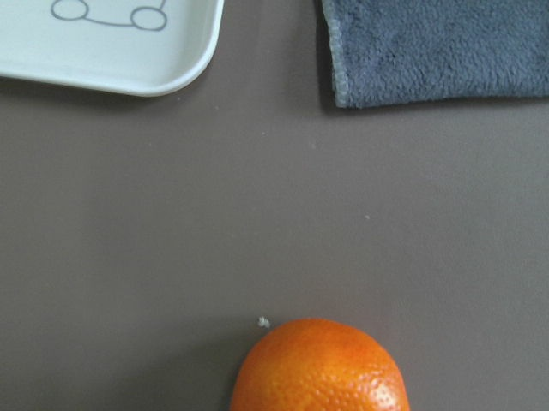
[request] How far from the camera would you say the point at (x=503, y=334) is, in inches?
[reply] approx. 7.5 in
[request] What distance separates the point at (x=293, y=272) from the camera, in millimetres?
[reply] approx. 194 mm
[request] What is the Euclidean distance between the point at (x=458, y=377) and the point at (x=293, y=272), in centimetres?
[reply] approx. 9.3 cm
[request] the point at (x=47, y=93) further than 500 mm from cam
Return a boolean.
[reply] false
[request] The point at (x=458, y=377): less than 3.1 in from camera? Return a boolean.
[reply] false
